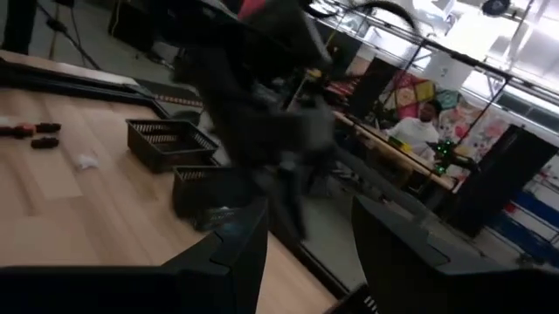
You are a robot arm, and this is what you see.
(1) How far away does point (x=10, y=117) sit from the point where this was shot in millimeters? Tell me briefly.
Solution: Looking through the camera, point (x=10, y=117) is about 441 millimetres away.
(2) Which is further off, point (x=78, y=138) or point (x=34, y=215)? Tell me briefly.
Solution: Of the pair point (x=78, y=138) and point (x=34, y=215), the one farther out is point (x=78, y=138).
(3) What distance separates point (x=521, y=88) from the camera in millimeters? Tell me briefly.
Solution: Point (x=521, y=88) is at a depth of 3865 millimetres.
